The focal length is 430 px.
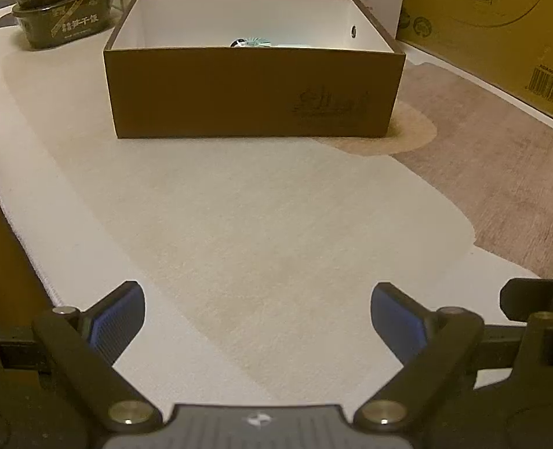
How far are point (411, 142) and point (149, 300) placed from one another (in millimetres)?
373

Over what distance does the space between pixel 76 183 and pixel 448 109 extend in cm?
52.2

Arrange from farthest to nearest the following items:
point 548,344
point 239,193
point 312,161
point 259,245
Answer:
point 312,161 > point 239,193 > point 259,245 > point 548,344

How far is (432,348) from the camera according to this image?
82 mm

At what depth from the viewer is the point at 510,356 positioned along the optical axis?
0.088 m

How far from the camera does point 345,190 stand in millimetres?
462

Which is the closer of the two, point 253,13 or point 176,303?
point 176,303

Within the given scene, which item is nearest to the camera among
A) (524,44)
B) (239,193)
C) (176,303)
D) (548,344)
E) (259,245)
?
(548,344)

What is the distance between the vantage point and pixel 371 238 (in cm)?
41.8

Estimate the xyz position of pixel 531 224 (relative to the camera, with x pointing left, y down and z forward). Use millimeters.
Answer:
(-295, 6, 440)

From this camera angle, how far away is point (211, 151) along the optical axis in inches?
19.24

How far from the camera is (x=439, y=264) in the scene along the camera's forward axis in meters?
0.400

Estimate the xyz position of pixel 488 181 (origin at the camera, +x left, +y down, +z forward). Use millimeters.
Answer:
(-266, -49, 494)

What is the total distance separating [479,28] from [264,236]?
0.550 meters

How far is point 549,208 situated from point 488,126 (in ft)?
0.581

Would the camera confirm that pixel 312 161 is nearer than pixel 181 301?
No

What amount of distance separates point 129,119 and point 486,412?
0.486 meters

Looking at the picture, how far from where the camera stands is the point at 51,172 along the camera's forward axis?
17.51 inches

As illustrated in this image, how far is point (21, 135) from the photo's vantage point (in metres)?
0.486

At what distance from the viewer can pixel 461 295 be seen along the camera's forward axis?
375 millimetres

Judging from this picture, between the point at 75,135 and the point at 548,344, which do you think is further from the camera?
the point at 75,135

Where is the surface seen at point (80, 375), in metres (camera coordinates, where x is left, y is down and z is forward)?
(0.035, 0.028, 0.070)

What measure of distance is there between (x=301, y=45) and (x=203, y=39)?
16.3 cm
